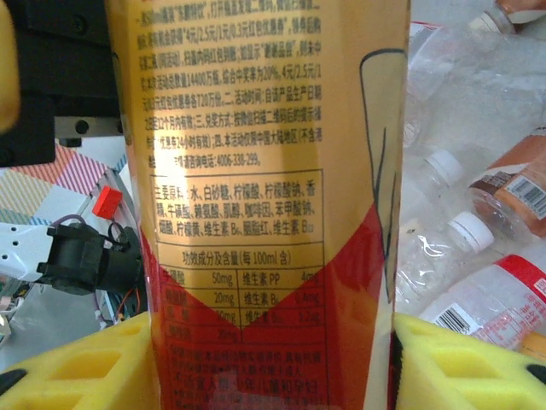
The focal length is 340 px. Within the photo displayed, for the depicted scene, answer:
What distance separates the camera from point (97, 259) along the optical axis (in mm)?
465

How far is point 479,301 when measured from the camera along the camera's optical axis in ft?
0.721

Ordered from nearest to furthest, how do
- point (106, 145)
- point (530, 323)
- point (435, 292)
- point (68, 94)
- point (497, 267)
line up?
point (68, 94), point (530, 323), point (497, 267), point (435, 292), point (106, 145)

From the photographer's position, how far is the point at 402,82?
6.3 centimetres

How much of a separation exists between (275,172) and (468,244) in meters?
0.256

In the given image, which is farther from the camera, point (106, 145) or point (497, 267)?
point (106, 145)

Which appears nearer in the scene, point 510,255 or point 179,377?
point 179,377

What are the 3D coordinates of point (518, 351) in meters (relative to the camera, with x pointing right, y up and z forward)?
(0.159, -0.093, 0.212)

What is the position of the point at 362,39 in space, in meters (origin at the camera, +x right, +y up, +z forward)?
(0.016, 0.028, 0.056)

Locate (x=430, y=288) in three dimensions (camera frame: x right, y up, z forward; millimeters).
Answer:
(139, -71, 288)

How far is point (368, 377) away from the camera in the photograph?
0.067 metres

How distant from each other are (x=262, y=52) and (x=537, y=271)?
0.807ft

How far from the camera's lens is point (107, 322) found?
54.7cm

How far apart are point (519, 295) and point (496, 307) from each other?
16mm

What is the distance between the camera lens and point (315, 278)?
0.061m

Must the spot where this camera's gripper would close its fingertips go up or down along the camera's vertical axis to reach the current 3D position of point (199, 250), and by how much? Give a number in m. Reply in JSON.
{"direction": "up", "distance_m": 0.027}

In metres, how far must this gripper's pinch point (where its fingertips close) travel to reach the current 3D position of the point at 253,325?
0.033

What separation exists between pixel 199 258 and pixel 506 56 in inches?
14.88

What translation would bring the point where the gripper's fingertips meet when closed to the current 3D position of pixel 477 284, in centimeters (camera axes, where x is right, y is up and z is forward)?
(14.2, -1.9, 13.6)

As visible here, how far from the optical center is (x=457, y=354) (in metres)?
0.068

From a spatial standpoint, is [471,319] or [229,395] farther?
[471,319]

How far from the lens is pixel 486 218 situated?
0.258 metres

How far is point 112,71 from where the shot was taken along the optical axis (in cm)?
13.5

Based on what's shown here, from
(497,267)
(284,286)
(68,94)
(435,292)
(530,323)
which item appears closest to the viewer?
(284,286)

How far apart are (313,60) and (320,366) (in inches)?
2.16

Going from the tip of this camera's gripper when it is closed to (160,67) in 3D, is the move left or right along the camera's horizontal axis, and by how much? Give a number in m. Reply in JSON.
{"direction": "left", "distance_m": 0.020}
